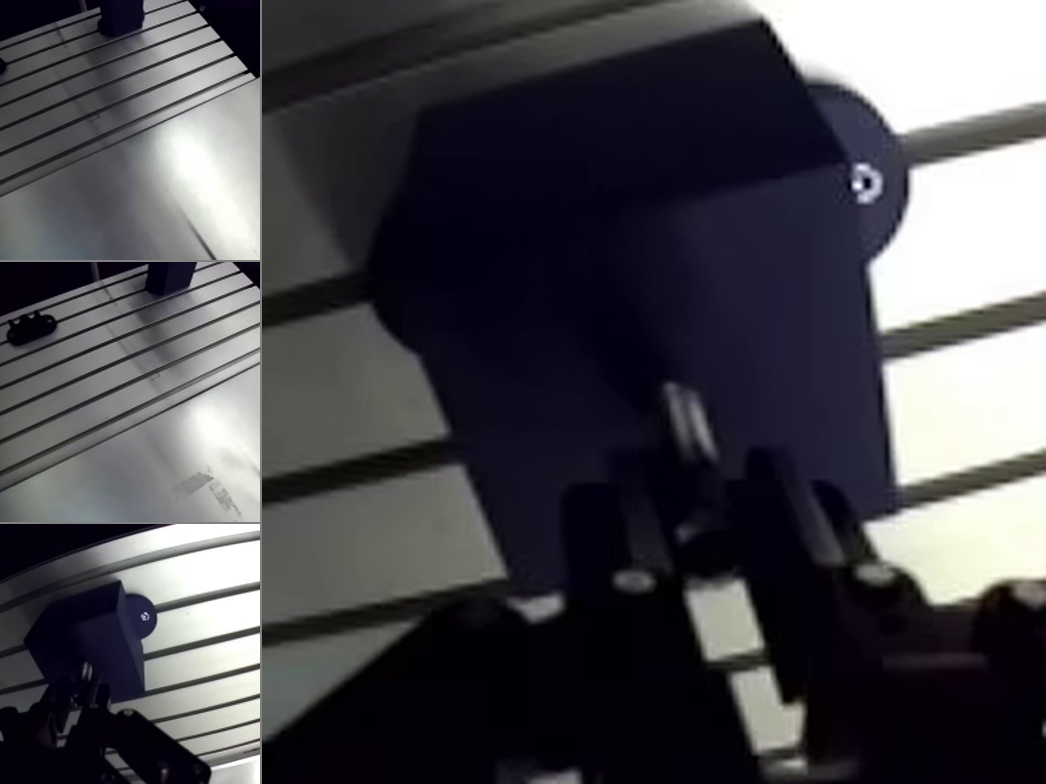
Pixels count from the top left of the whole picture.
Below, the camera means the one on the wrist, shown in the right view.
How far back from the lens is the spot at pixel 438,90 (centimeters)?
~23.8 cm
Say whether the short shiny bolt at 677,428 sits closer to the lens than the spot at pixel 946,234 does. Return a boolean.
True
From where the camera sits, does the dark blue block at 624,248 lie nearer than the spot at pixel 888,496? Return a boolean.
True
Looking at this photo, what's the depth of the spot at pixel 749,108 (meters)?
~0.203 m
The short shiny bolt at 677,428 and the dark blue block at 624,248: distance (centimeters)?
~2.9 cm
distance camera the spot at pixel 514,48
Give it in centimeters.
~23.5 cm
